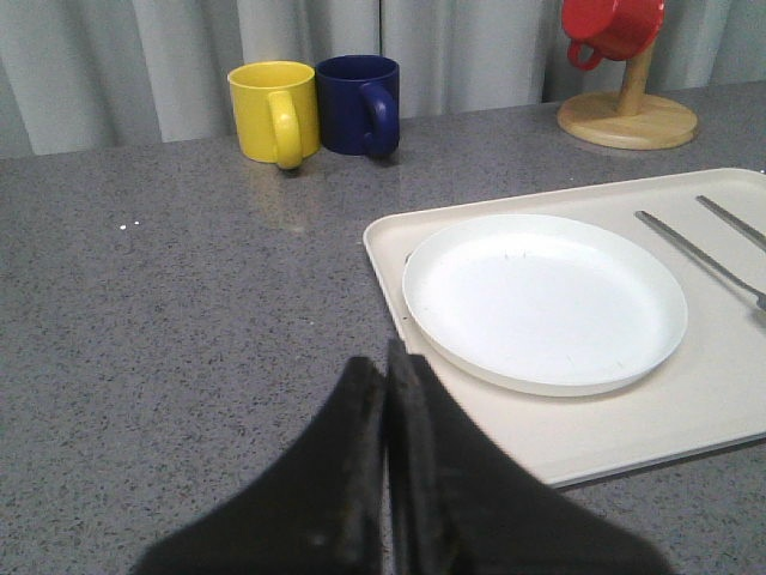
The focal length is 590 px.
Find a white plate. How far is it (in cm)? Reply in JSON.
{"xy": [541, 304], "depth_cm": 40.6}
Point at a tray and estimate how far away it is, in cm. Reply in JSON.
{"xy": [700, 401], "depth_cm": 33.7}
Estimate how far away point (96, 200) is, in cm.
55.6
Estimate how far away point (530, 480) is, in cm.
7.4
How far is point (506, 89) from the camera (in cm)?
71.2
